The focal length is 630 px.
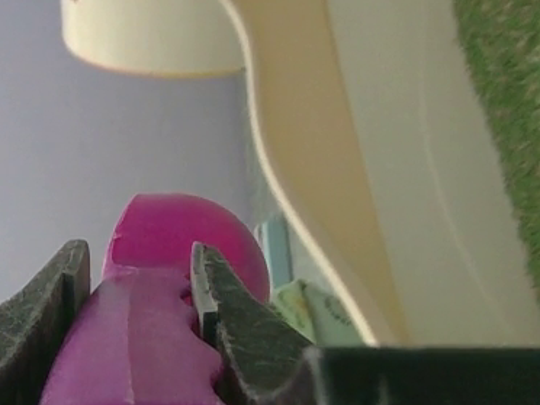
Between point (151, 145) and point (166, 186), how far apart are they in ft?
0.224

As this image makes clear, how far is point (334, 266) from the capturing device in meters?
0.321

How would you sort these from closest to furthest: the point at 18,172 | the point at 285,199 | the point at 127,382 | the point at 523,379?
the point at 523,379
the point at 127,382
the point at 285,199
the point at 18,172

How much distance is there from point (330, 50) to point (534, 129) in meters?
0.122

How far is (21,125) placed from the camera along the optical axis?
3.051 feet

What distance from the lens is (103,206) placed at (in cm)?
94.9

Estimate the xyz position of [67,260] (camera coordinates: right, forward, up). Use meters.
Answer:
(-0.040, 0.121, -0.012)

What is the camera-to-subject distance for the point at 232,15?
359 millimetres

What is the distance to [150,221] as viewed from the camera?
171 mm

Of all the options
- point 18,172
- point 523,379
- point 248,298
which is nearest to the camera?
point 523,379

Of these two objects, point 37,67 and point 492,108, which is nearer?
point 492,108

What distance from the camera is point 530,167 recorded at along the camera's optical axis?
34.6 centimetres

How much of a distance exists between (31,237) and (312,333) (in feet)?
2.005

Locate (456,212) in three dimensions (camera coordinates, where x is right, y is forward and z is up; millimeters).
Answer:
(101, 370, -5)

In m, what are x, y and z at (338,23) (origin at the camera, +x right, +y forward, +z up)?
(0.041, 0.397, 0.111)

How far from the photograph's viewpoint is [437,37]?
402mm

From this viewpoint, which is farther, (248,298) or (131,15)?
(131,15)

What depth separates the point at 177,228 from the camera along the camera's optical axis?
6.71 inches

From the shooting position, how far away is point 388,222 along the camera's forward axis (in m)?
0.364

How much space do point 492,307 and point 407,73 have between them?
0.144 m

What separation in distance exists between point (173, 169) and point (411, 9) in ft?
2.060

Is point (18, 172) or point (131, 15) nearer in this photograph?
point (131, 15)
